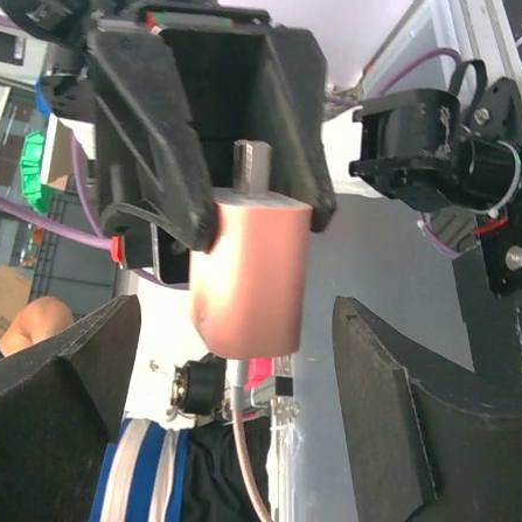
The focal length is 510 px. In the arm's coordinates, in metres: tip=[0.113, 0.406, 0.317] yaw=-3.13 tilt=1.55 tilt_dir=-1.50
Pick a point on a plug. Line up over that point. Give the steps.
Plug: at (253, 270)
Going straight down, the gripper lands at: (232, 306)
Error right in the image ≈ 0.025 m
Error up in the image ≈ -0.002 m
Image right, in the arm's axes = (cos(yaw), sin(yaw)) = (cos(-3.13), sin(-3.13)) = (-1.000, -0.012)
Image up, in the arm's axes = (-sin(yaw), cos(yaw)) = (0.012, -1.000)
Move = error right · image right + error up · image up = 0.025 · (-1.000, -0.012) + (-0.002) · (0.012, -1.000) = (-0.025, 0.002) m
Target = tip + move = (0.113, 0.406) + (-0.025, 0.002) = (0.088, 0.408) m
Distance to move = √((-0.025)² + 0.002²) = 0.025 m
Lined up before moving (within 0.02 m)? 0.025 ≥ 0.02, so no
